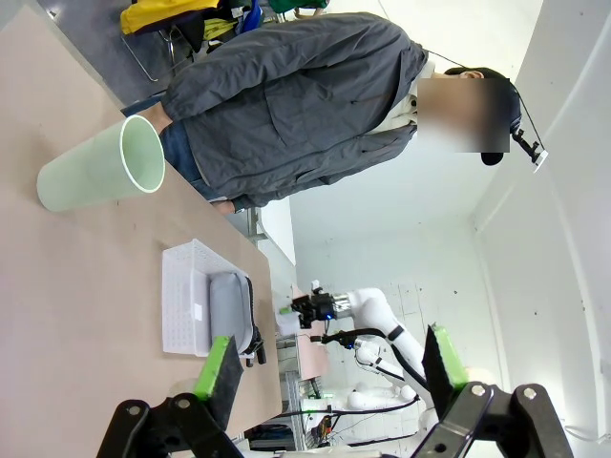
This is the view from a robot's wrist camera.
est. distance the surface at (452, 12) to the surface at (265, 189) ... 2.2 m
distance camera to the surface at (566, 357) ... 2.0 m
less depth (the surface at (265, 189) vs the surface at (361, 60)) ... The surface at (361, 60)
